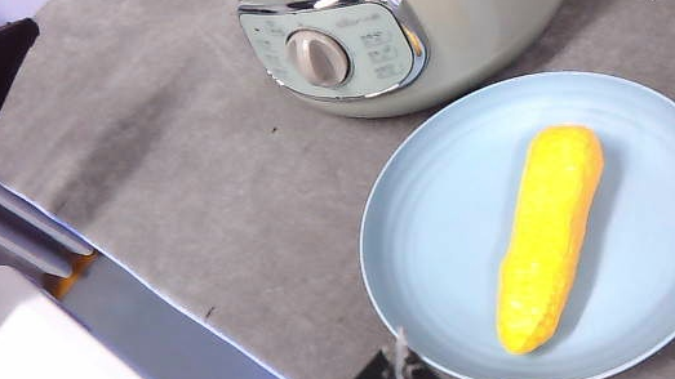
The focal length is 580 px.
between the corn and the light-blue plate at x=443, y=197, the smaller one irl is the corn.
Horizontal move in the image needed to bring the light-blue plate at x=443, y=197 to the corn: right.
